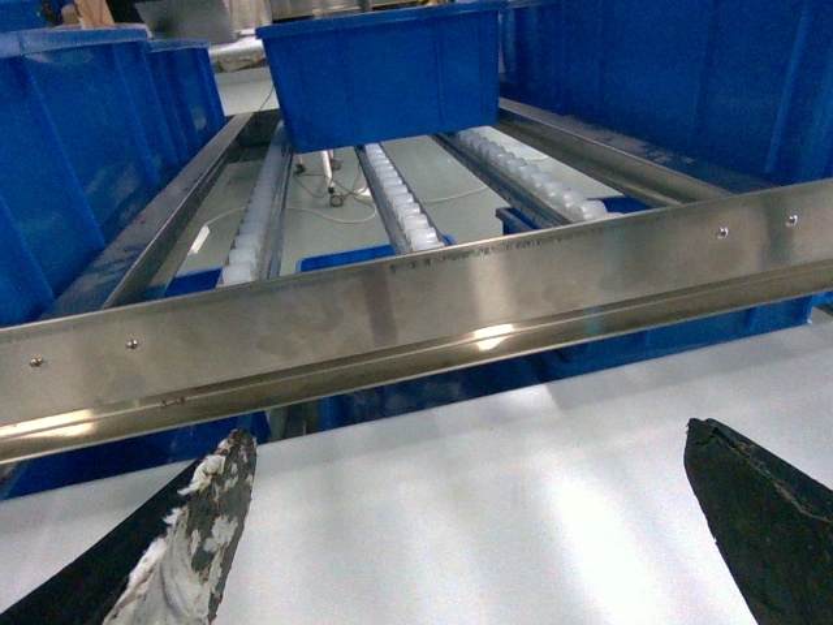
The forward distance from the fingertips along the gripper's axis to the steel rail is 23.4 centimeters.
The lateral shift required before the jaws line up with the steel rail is 0.6 centimeters to the left.
